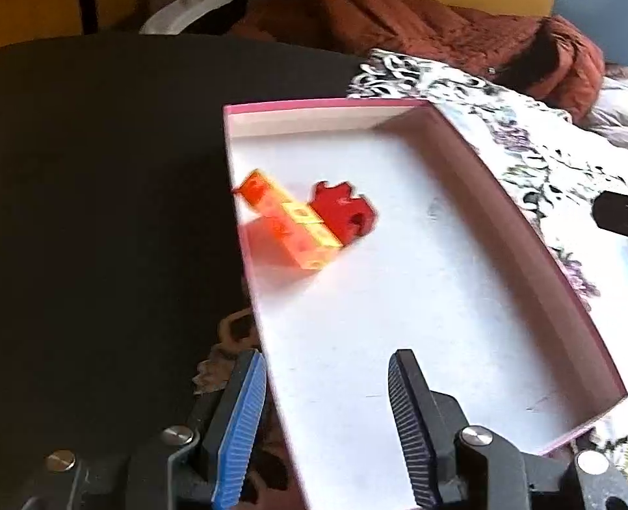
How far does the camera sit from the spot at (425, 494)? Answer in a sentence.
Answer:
The z-distance from the camera to the spot at (425, 494) is 7.0cm.
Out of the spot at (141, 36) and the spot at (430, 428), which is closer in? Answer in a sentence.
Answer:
Of the spot at (141, 36) and the spot at (430, 428), the shallower in depth is the spot at (430, 428).
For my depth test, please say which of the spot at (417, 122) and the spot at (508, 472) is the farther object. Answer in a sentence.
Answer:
Between the spot at (417, 122) and the spot at (508, 472), the object deeper in the scene is the spot at (417, 122).
